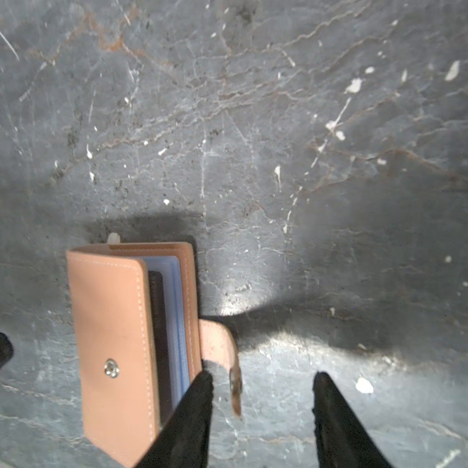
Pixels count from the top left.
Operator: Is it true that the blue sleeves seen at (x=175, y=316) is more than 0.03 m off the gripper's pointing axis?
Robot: Yes
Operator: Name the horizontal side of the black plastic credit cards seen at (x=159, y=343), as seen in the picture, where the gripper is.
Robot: right
